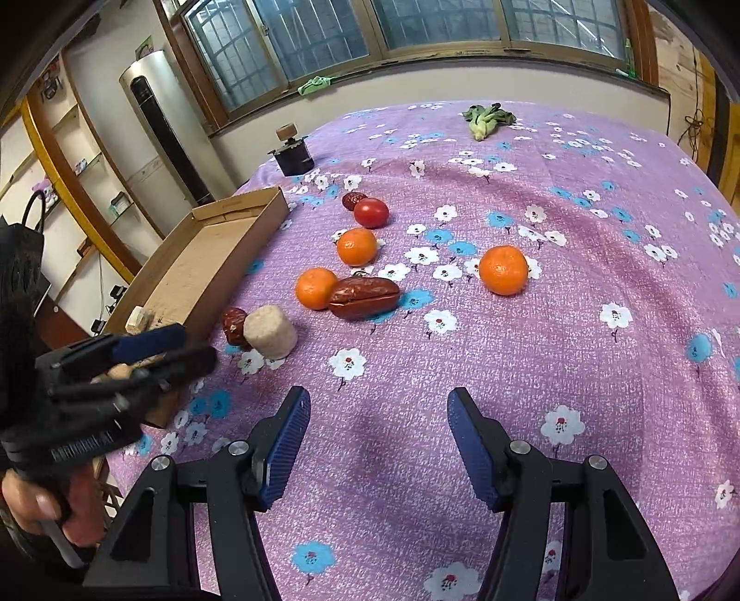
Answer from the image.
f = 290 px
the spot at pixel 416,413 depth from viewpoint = 0.15 m.
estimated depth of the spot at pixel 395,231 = 0.25 m.
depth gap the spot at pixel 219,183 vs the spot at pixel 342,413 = 1.46 m.
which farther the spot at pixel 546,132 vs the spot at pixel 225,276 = The spot at pixel 546,132.
